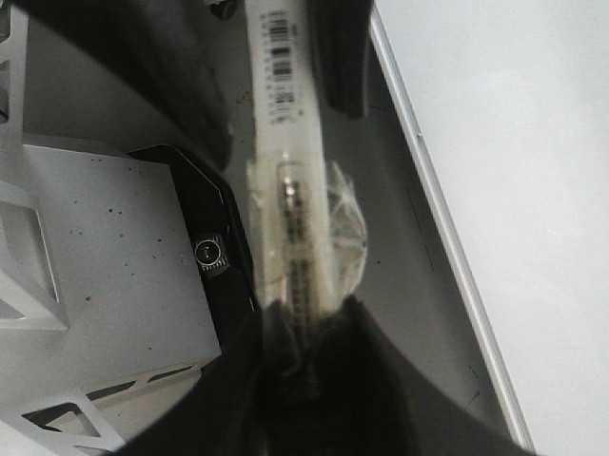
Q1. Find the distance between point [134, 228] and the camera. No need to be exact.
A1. 71 centimeters

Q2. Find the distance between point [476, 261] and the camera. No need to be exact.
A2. 39 centimeters

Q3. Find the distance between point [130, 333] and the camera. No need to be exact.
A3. 63 centimeters

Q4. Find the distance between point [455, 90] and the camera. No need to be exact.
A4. 38 centimeters

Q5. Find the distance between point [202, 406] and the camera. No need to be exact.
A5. 7 centimeters

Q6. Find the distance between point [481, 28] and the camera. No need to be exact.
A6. 35 centimeters

